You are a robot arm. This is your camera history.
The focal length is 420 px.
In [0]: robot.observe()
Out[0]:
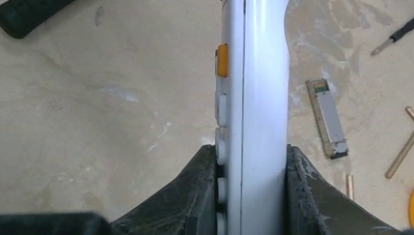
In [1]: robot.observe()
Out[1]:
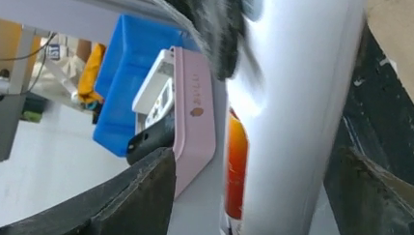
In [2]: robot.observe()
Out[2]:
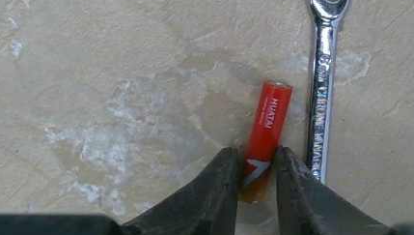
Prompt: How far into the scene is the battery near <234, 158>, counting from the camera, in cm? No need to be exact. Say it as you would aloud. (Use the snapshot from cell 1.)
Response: twelve centimetres

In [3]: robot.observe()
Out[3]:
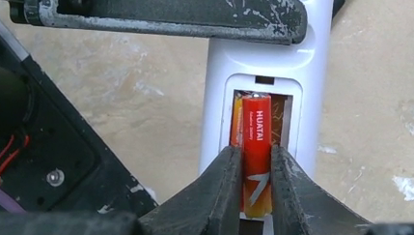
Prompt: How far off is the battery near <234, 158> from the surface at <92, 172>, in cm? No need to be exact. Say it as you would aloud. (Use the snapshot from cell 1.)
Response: two hundred eighty-nine centimetres

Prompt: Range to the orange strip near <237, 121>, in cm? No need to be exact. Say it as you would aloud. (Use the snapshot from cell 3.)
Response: fifteen centimetres

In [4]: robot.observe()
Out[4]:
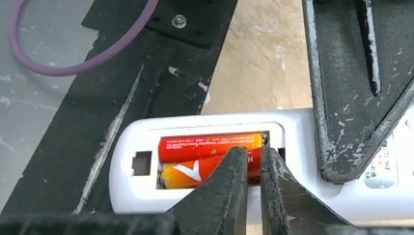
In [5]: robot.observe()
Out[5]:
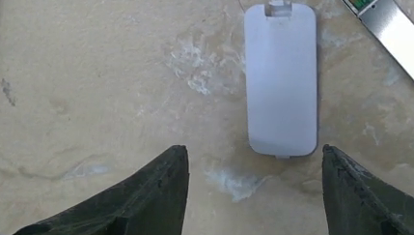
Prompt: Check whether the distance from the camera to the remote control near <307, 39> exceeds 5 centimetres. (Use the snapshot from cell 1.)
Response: yes

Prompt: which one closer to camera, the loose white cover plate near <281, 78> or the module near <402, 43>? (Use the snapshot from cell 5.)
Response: the module

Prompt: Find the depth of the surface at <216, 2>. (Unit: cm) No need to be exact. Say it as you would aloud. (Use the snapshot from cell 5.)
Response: sixteen centimetres

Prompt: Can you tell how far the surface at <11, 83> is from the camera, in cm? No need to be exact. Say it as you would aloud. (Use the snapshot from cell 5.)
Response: twenty centimetres

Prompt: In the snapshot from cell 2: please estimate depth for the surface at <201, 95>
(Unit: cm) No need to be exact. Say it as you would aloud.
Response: fifteen centimetres

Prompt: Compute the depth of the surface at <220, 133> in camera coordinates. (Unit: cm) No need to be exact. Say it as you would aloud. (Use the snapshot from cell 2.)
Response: fifteen centimetres

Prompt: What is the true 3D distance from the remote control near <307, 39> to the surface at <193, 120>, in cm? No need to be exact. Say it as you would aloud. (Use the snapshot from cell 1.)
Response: forty-nine centimetres

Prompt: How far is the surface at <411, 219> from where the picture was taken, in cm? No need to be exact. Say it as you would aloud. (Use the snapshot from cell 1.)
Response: eight centimetres

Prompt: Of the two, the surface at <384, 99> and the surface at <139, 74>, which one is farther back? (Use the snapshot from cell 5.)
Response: the surface at <139, 74>

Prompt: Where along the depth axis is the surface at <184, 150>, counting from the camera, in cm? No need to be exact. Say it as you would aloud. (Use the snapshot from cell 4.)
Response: sixteen centimetres

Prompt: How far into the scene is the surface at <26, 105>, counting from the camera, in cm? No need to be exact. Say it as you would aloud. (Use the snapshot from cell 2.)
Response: fifteen centimetres

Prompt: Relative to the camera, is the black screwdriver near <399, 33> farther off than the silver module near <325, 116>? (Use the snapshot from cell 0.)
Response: yes

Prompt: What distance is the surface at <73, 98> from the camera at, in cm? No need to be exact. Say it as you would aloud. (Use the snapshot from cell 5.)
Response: nineteen centimetres

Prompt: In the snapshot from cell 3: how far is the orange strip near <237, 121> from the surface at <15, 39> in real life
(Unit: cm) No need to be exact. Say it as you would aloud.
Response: thirty-three centimetres

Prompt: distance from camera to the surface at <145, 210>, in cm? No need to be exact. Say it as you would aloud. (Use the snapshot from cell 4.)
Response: seventeen centimetres

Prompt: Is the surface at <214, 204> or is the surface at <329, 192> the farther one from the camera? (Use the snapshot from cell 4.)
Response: the surface at <329, 192>

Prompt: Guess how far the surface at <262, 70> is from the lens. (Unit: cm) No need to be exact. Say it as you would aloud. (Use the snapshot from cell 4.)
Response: thirty-nine centimetres

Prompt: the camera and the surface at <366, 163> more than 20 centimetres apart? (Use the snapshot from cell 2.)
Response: no

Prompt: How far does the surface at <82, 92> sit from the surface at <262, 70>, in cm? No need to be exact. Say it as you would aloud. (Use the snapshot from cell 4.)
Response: sixteen centimetres

